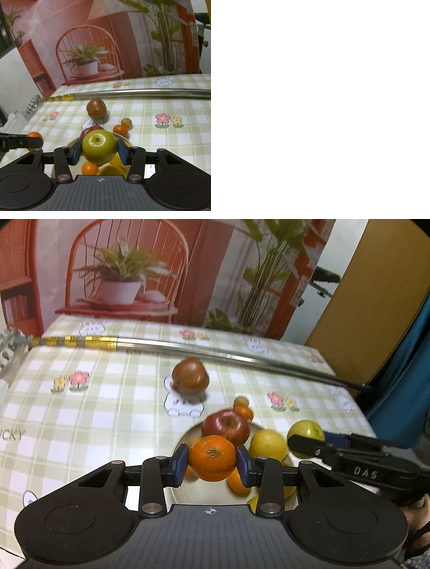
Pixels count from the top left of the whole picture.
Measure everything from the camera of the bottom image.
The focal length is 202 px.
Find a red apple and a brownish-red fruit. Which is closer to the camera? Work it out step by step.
Red apple: at (226, 425), depth ≈ 27.7 cm
Brownish-red fruit: at (190, 376), depth ≈ 33.8 cm
Depths: 27.7 < 33.8
Answer: red apple
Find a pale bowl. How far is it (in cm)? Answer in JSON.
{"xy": [185, 434], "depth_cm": 28.6}
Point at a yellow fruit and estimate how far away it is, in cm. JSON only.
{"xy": [267, 444], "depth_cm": 28.1}
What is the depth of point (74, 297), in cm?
50.9
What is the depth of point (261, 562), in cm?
3.7
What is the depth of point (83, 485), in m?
0.070
